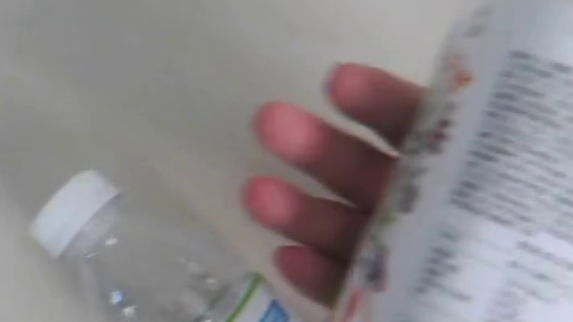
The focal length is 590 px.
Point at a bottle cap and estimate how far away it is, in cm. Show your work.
Pixel: (90, 186)
Endpoints: (55, 194), (85, 223)
Apparent size = √((85 − 55)² + (223 − 194)²) = 42 px
Actual size ≈ 1.8 cm
Depth = focal length × actual size ÷ apparent size = 590 × 1.8 ÷ 42 = 25.3 cm
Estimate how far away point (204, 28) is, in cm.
29.8
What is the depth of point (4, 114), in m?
0.296
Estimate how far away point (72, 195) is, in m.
0.255
